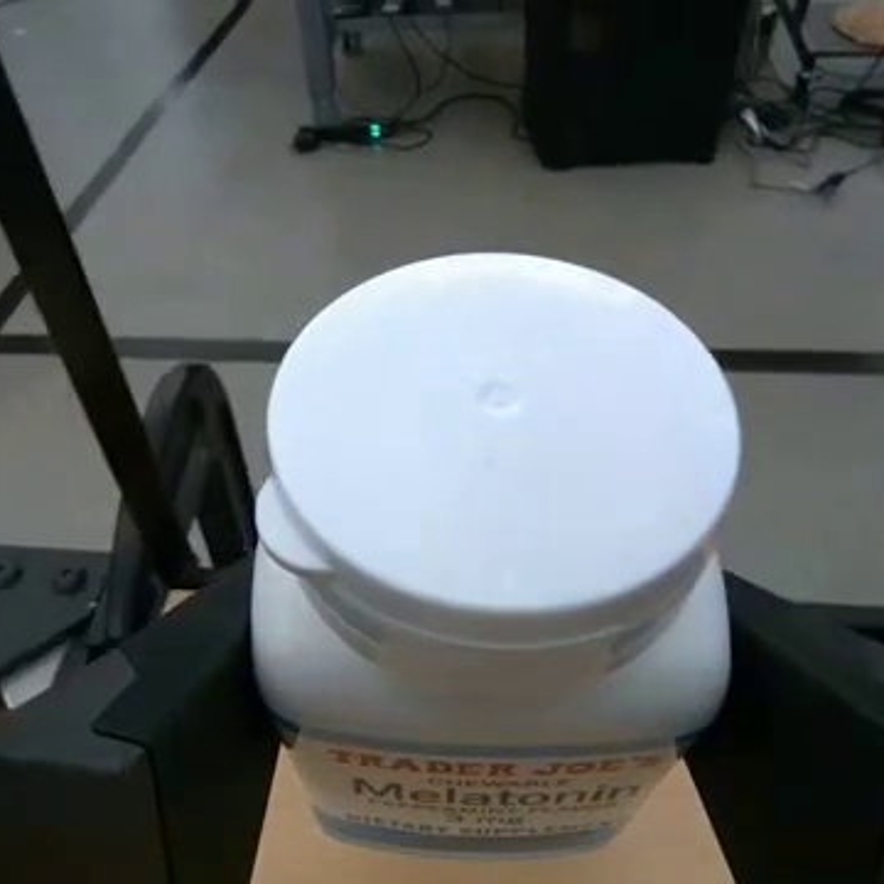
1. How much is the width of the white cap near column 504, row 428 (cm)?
3.8 cm
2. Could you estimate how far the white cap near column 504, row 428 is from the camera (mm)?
65 mm
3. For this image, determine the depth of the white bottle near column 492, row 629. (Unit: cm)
6.1 cm
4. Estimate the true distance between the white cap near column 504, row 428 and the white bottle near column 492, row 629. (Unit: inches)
0.6 in
